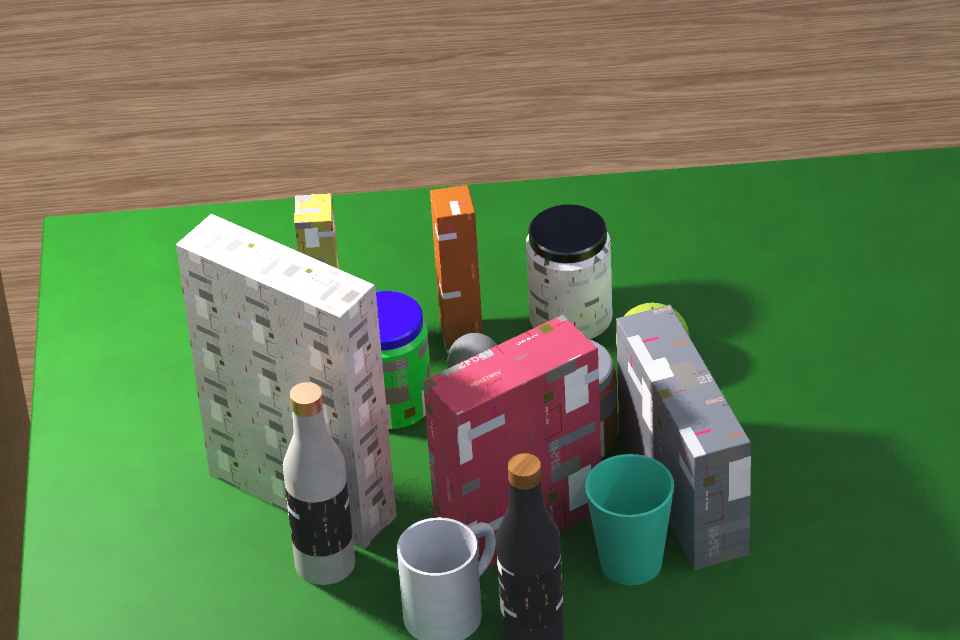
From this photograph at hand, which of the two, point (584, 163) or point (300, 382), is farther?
point (584, 163)

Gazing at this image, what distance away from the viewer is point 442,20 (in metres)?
5.00

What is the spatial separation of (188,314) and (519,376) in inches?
13.36

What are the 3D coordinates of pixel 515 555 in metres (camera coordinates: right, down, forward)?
(0.033, 0.219, 2.927)

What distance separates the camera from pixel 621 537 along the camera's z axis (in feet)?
9.93

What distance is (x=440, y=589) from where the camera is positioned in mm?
2984

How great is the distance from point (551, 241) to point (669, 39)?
1.71 m

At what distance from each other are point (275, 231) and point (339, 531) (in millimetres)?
548

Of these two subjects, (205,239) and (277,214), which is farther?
(277,214)

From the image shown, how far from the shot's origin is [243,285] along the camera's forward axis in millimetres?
2992

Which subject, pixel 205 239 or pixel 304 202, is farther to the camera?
pixel 304 202

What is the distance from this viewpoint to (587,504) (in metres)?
3.14

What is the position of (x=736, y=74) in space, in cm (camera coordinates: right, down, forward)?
(39.6, -37.9, 486.3)

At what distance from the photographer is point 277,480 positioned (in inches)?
124.25

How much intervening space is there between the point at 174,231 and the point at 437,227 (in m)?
0.41

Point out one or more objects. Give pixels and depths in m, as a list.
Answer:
- jar (570, 268): 3.273 m
- box (511, 419): 3.000 m

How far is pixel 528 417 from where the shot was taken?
3.01 metres

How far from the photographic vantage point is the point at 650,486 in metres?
3.08
